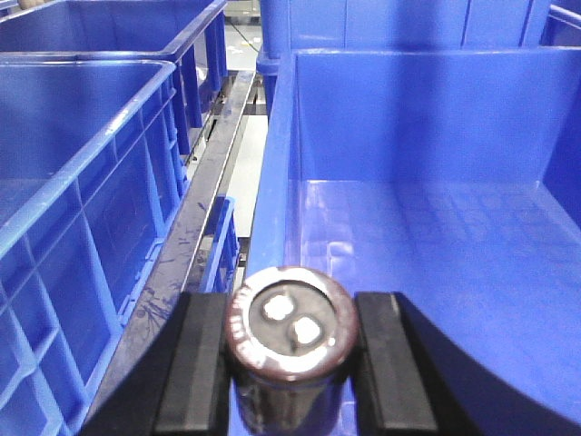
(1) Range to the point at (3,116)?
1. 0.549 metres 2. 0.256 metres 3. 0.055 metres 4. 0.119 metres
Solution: 1
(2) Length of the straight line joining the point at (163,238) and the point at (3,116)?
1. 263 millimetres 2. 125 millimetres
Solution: 1
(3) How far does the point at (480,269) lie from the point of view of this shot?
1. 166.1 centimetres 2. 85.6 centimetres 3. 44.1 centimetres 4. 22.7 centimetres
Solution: 3
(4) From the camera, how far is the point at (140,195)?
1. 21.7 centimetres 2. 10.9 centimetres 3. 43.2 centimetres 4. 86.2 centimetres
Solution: 3
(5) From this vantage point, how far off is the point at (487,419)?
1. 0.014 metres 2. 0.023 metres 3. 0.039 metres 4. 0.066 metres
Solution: 4
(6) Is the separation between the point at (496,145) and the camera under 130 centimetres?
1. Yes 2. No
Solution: 1
